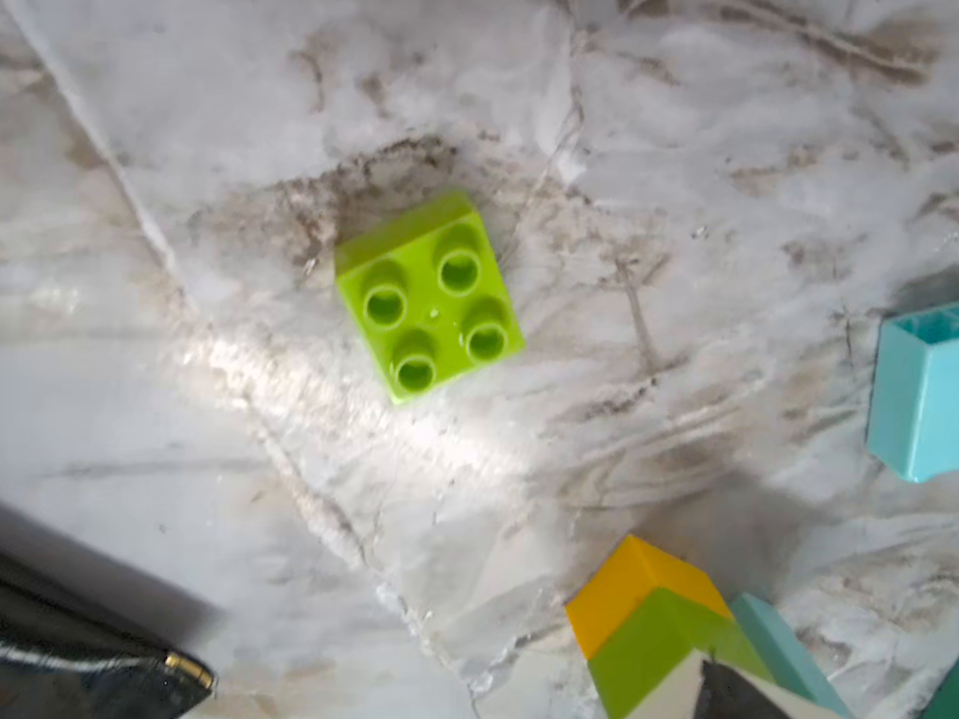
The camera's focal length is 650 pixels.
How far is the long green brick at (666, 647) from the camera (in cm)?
17.1
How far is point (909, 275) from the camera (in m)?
0.163
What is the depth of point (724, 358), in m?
0.169
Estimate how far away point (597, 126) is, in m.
0.141
